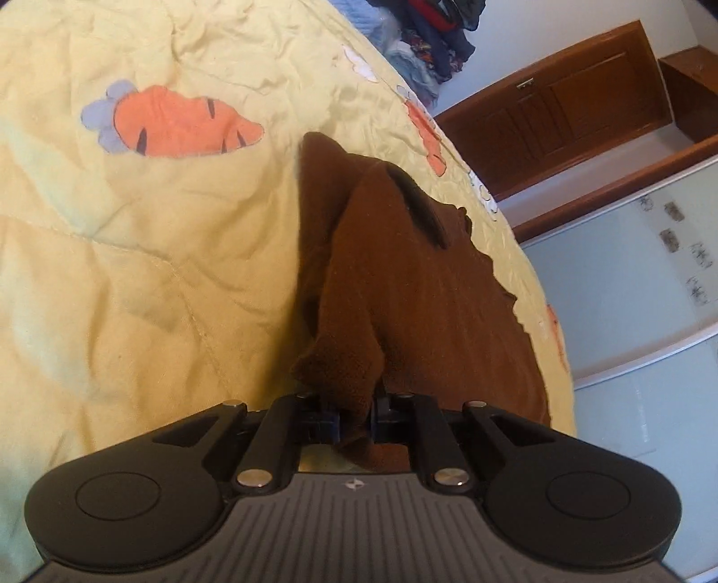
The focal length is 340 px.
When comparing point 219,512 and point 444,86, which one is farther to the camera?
point 444,86

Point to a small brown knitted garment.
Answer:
[404, 287]

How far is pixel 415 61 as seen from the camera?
145.5cm

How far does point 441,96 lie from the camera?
1.98m

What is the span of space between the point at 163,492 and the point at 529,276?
71.7 cm

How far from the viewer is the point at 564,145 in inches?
80.54

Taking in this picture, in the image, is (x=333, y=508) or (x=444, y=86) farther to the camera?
(x=444, y=86)

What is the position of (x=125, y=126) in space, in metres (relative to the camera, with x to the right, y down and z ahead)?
(-0.100, -0.076, 0.107)

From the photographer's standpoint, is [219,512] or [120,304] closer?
[219,512]

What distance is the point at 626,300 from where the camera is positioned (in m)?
0.95

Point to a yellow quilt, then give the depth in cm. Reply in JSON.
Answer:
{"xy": [135, 269], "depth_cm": 10.1}

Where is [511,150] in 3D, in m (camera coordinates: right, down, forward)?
(1.191, -1.152, 2.188)

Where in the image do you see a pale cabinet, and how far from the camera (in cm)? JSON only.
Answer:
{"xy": [628, 292], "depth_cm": 95.8}

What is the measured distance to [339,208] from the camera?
19.2 cm

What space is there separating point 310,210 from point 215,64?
11.6 centimetres

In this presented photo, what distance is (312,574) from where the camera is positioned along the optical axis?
0.04m

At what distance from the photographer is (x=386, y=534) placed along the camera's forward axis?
4.6cm

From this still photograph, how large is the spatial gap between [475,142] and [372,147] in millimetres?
2356

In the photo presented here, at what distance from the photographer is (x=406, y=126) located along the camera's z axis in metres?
0.36

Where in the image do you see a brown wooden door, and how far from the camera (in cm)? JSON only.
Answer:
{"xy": [561, 108], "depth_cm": 181.2}

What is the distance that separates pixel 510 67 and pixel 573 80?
1.620 ft
